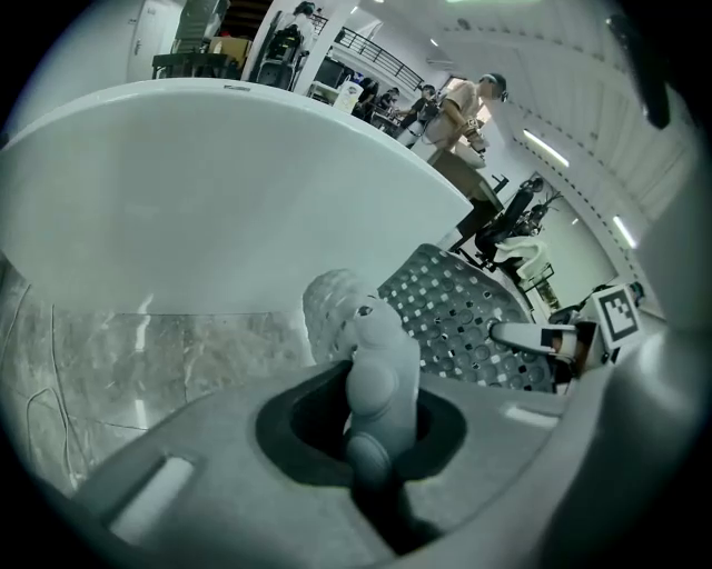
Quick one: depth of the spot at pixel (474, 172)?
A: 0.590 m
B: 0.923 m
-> B: 0.923 m
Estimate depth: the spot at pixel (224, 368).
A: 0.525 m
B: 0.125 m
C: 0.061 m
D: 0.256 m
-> D: 0.256 m
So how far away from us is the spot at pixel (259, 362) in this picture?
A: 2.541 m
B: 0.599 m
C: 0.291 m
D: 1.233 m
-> C: 0.291 m
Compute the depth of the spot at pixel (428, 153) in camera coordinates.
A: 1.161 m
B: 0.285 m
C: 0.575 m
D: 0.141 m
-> A: 1.161 m
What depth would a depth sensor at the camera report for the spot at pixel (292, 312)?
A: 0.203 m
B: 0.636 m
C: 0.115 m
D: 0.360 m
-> D: 0.360 m
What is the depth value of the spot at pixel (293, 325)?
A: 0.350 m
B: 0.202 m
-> A: 0.350 m
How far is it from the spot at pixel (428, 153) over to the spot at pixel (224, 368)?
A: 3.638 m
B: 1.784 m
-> B: 1.784 m
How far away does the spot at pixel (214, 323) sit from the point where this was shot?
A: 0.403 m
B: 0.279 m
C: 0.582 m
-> B: 0.279 m
